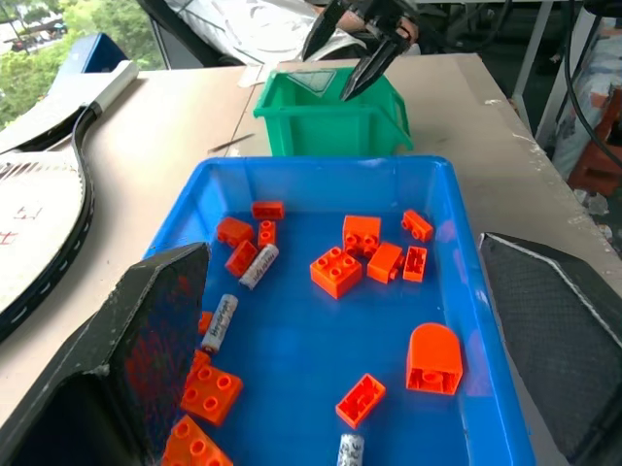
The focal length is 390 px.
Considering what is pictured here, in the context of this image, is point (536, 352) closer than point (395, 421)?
Yes

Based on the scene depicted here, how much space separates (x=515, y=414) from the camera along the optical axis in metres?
0.18

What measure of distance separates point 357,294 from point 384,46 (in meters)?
0.23

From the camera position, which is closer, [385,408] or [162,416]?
[162,416]

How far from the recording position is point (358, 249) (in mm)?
321

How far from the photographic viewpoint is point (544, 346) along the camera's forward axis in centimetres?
7.2

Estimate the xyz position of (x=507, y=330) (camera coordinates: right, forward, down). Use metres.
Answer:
(0.043, 0.084, 0.021)

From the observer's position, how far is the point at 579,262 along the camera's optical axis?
0.234ft

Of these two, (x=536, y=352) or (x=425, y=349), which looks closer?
(x=536, y=352)

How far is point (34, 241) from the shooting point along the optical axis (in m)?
0.38

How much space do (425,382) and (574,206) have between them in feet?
0.82

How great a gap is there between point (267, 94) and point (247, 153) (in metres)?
0.09

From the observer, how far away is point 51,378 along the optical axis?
0.05 metres

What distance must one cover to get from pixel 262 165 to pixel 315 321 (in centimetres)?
15.0

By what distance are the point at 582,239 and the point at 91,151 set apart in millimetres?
580

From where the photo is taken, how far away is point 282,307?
30.0cm

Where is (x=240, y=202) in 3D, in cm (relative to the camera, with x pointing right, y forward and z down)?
(-6.9, 37.9, -3.3)

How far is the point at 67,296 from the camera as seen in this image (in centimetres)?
33.2

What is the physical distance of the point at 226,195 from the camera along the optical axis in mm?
376

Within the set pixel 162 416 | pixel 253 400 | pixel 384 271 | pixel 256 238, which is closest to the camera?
pixel 162 416

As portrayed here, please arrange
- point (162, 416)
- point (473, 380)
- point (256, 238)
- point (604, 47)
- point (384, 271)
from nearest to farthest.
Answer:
point (162, 416)
point (473, 380)
point (384, 271)
point (256, 238)
point (604, 47)

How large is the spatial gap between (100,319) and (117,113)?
0.64 metres

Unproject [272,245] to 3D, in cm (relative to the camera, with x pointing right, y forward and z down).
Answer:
(-3.3, 33.1, 0.8)
